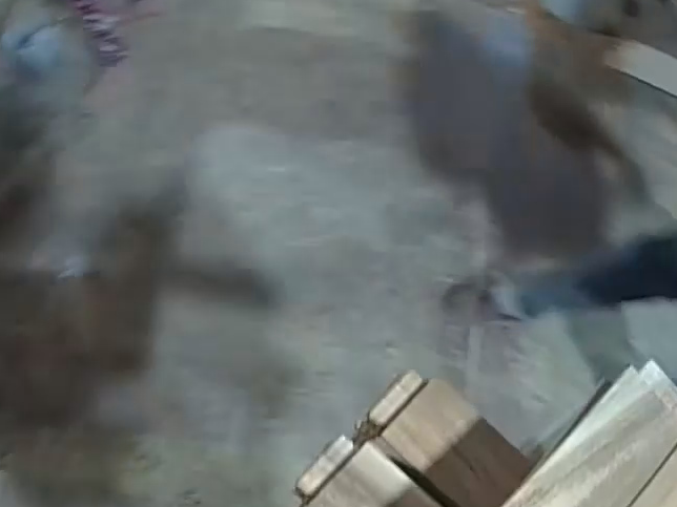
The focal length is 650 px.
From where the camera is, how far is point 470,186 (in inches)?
73.70

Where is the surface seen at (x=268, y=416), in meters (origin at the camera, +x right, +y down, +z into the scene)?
(-0.170, 0.397, 1.535)

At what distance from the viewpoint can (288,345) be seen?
5.474 feet

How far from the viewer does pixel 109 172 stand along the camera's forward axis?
6.589 feet

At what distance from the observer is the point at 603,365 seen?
1562 mm

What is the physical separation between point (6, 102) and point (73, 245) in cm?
67.3

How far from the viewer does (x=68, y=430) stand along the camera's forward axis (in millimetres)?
1523

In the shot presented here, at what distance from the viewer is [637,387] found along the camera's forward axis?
30.4cm

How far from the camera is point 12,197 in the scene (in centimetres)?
188.3

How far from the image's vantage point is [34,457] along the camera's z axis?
1.463m

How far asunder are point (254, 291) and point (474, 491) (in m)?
1.496

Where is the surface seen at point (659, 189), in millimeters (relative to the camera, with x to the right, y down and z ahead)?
(1012, -246, 1858)

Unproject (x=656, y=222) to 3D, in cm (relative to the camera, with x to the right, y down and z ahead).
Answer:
(98.7, -14.2, 183.7)

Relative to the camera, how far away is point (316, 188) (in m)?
1.975
